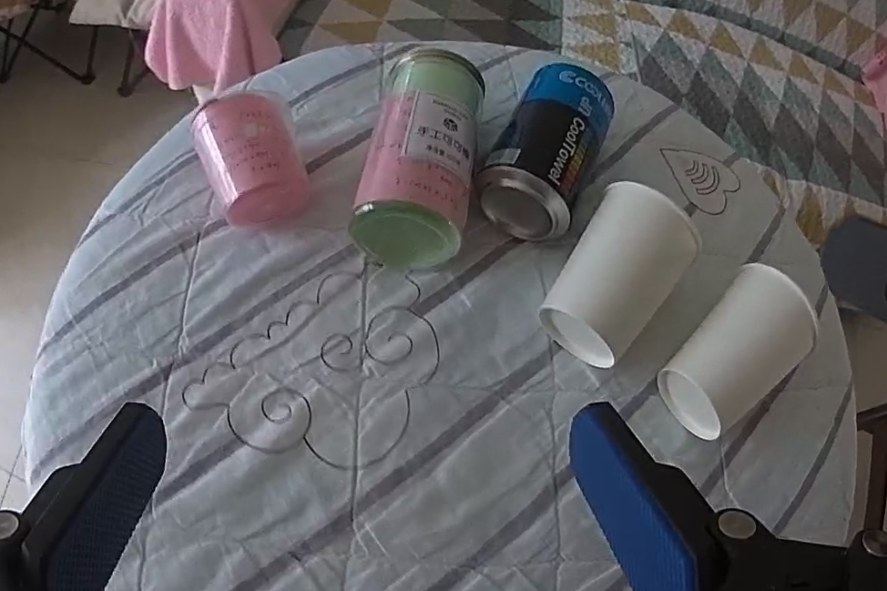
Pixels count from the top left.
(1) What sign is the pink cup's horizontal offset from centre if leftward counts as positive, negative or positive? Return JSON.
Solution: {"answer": "positive"}
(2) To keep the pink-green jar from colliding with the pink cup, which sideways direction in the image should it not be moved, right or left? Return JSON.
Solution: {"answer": "left"}
